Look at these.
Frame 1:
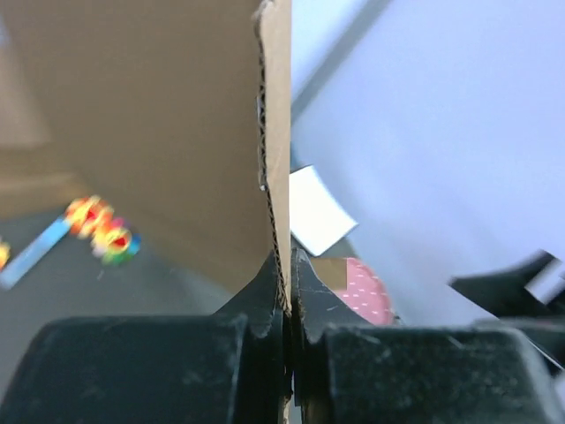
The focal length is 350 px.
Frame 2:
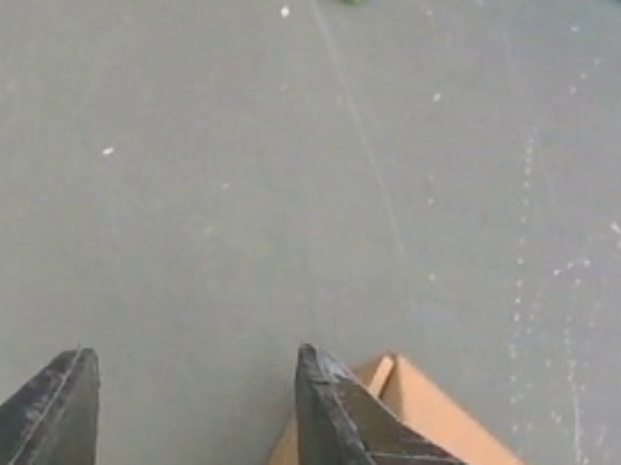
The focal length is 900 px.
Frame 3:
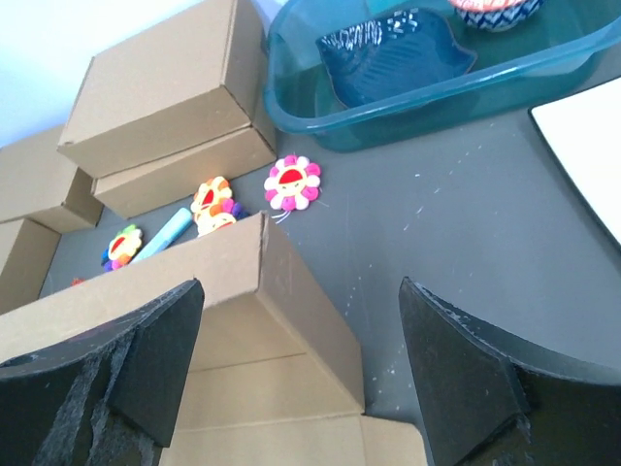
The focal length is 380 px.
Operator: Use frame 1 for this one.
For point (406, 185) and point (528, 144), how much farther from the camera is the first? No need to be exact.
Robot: 19 centimetres
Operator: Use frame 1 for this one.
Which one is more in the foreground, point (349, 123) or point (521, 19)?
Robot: Point (521, 19)
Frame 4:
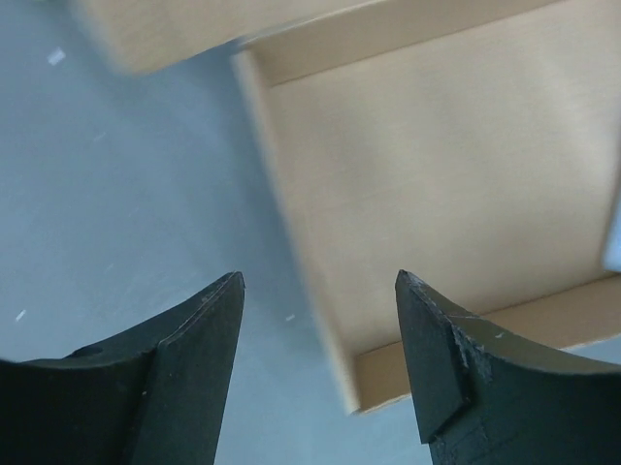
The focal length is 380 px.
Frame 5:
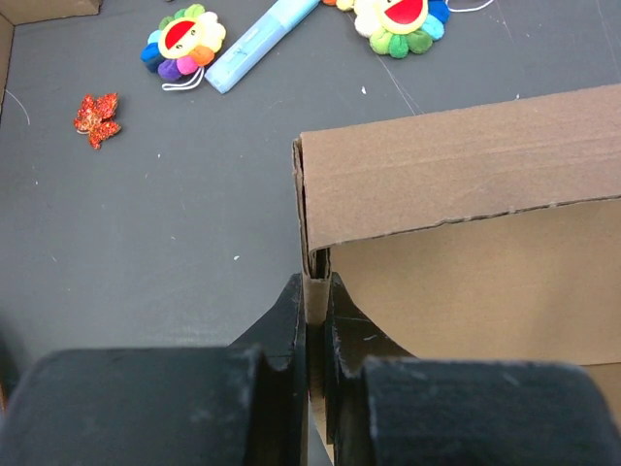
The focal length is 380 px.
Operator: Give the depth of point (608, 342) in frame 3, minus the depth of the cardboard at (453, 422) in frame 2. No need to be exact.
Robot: -11 centimetres
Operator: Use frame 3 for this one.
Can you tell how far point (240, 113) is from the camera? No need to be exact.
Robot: 43 centimetres
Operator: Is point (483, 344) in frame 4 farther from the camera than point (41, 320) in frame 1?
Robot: No
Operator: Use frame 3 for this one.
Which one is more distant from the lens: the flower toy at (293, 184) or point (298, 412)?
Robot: The flower toy at (293, 184)
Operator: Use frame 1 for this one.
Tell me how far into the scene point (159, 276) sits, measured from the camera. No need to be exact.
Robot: 59 centimetres
